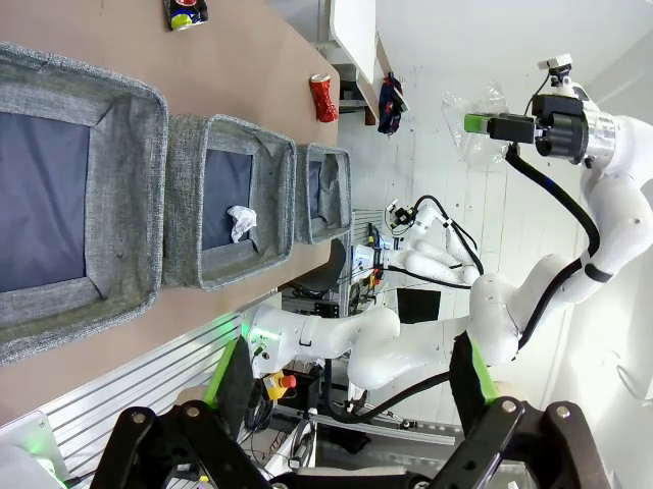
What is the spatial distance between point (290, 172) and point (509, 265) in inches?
131.10

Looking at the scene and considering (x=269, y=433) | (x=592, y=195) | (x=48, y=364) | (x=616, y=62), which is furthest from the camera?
(x=616, y=62)

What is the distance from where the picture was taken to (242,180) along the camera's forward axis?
626mm

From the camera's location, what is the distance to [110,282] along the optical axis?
1.176 ft

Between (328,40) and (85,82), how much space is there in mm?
1086

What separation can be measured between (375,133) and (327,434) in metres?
3.210

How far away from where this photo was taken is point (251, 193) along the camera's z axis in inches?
25.81

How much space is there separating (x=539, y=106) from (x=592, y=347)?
3085 mm

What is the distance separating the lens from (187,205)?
412 millimetres

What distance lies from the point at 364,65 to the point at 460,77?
2.473 metres

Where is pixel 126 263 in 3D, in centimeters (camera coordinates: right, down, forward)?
(-22.4, 1.5, 36.2)

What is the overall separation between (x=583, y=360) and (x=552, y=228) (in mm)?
1317

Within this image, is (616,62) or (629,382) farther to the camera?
(616,62)

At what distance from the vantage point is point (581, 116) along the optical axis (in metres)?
0.391

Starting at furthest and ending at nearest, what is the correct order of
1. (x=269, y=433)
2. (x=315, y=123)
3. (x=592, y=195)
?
1. (x=269, y=433)
2. (x=315, y=123)
3. (x=592, y=195)

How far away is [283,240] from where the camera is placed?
0.681m

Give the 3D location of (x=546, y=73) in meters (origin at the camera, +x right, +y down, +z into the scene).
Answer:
(2.022, -1.648, 2.780)

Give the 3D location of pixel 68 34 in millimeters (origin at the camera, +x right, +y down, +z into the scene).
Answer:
(-268, -221, 261)

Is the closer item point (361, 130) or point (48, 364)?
point (48, 364)

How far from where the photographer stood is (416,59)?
10.429 feet

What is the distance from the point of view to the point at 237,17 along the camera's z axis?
538 mm

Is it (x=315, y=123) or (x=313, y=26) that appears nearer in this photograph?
(x=315, y=123)

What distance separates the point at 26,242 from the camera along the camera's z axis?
26.1 cm
